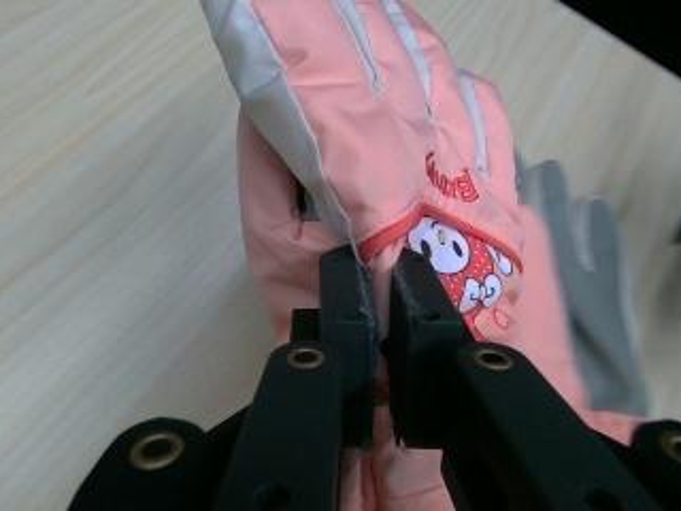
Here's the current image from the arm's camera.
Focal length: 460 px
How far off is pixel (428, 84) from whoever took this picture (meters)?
0.140 meters.
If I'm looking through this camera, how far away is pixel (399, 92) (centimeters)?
12.0 centimeters from the camera.
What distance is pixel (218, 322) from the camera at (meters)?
It's about 0.214 meters away.
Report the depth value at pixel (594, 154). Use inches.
The camera is 12.4 inches from pixel (594, 154).
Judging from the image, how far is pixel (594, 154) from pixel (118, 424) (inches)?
My estimate is 12.8 inches.
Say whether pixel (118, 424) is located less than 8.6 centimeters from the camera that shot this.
No
